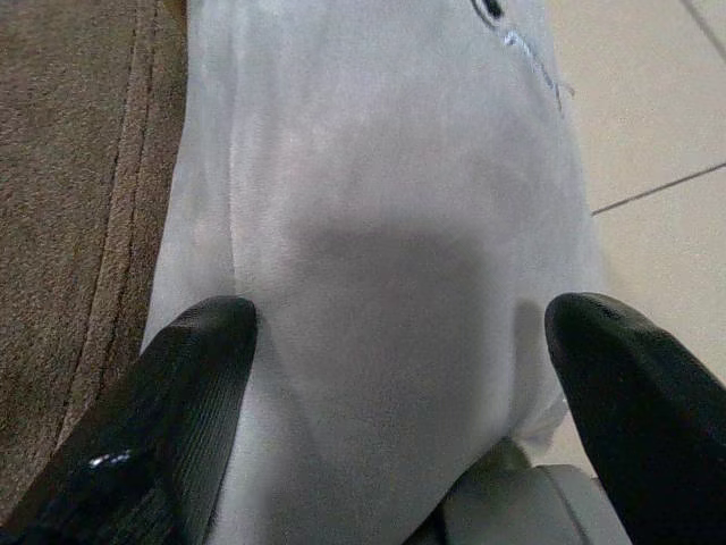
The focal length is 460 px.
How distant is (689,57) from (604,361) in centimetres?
48.5

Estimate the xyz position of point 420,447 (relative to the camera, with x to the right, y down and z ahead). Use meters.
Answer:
(0.012, 0.040, 0.106)

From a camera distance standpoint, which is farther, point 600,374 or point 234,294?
point 234,294

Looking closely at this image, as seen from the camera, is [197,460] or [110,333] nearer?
[197,460]

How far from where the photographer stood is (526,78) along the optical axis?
142mm

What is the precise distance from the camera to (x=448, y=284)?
0.112 meters

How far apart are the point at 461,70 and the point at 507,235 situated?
0.045m

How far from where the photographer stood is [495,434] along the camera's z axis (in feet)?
0.397

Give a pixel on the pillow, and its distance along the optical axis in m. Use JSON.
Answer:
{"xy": [376, 203], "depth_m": 0.107}

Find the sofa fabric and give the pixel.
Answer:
(78, 170)

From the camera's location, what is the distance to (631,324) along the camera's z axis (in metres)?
0.082

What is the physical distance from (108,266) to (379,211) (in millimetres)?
76

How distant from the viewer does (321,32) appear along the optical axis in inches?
4.32

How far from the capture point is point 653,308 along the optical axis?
39.1cm

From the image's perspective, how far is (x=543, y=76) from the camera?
15.1cm

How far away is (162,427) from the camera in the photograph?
0.202 ft

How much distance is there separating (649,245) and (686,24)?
0.725ft

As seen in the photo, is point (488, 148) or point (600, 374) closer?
point (600, 374)

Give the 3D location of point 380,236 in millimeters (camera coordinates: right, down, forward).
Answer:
(3, -8, 107)
